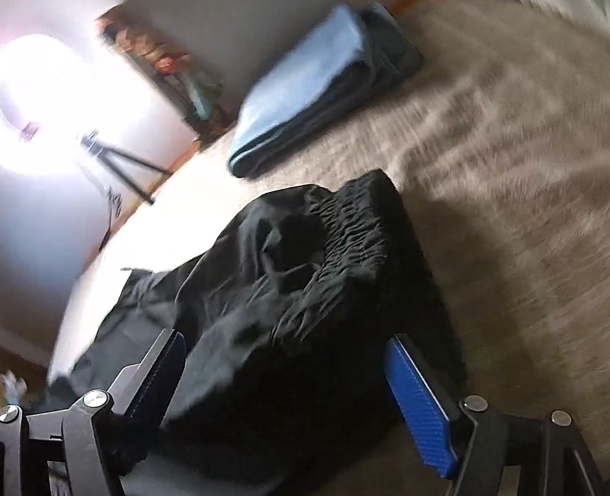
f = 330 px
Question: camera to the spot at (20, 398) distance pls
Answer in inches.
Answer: 28.9 inches.

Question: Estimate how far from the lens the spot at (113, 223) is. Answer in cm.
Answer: 74.5 centimetres.

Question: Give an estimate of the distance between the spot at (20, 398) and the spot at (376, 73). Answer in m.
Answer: 1.347 metres or so.

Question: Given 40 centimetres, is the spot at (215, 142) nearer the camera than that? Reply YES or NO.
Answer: NO

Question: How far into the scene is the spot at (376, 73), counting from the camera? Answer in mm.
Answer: The spot at (376, 73) sits about 295 millimetres away.

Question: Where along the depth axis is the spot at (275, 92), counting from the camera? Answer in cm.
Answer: Depth: 41.2 centimetres.

